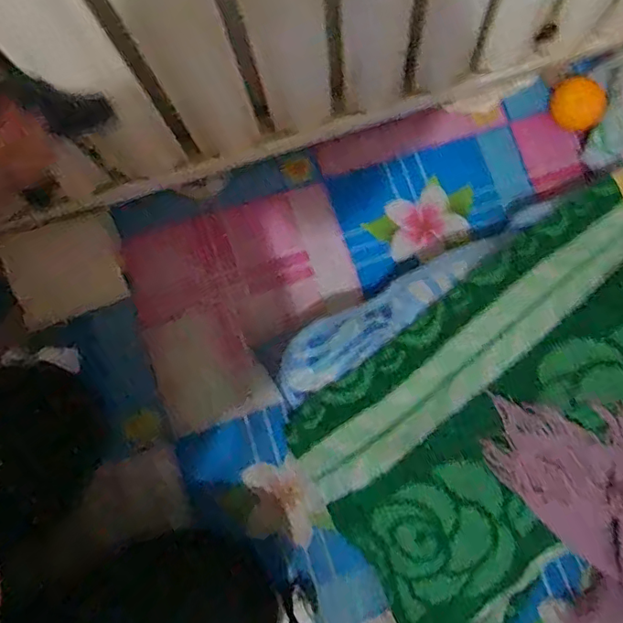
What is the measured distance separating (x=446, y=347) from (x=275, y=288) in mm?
226

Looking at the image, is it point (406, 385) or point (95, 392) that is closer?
point (406, 385)

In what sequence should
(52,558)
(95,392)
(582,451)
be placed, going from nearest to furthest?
1. (582,451)
2. (52,558)
3. (95,392)

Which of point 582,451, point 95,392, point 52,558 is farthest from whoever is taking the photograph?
point 95,392

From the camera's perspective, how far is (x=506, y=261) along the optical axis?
0.539 meters

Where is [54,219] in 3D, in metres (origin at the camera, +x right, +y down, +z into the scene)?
(-0.279, -0.106, 0.615)

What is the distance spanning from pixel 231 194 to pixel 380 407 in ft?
1.022

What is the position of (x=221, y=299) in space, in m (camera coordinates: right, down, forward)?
(-0.103, -0.017, 0.648)

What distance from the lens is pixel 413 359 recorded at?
0.534m

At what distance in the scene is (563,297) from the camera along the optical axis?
0.516 m

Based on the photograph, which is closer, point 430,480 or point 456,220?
point 430,480

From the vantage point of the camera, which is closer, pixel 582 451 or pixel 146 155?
pixel 582 451

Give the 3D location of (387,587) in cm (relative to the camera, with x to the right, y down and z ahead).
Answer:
(7.9, 27.1, 54.1)

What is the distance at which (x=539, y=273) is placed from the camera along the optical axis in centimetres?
52.6

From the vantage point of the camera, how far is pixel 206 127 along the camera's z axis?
0.545 meters

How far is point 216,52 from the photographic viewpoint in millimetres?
448

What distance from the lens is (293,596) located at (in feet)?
1.889

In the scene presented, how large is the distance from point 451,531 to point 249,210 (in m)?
0.418

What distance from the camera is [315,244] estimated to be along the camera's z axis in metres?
0.647

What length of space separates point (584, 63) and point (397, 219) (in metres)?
0.318

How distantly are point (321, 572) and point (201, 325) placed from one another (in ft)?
0.982

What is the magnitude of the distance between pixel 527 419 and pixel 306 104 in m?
0.394

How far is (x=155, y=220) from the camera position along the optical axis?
0.641 metres
